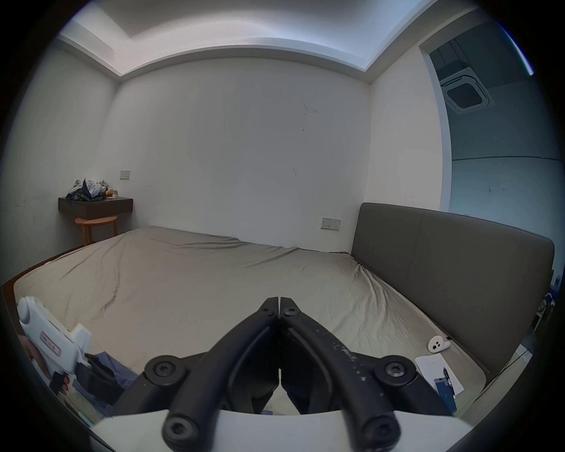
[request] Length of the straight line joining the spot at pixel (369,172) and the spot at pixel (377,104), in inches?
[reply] 28.2 inches
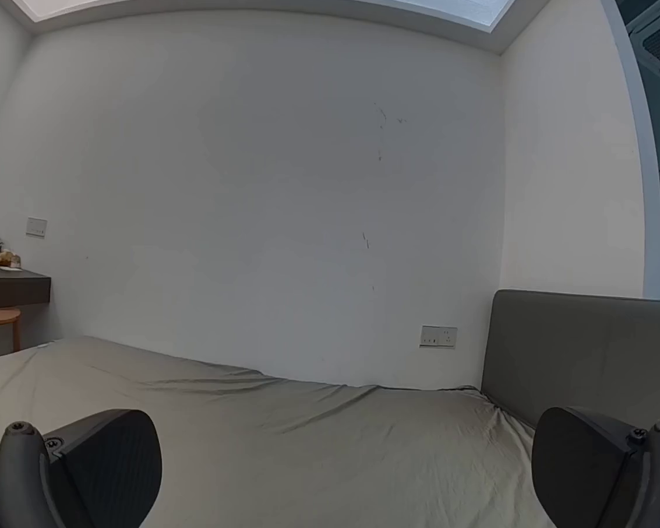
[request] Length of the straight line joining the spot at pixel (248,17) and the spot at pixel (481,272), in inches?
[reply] 72.3 inches
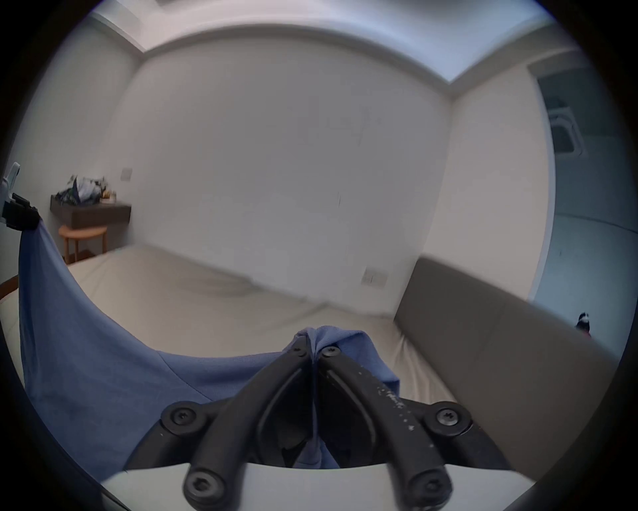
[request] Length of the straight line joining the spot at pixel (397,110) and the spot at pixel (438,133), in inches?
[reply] 14.5 inches
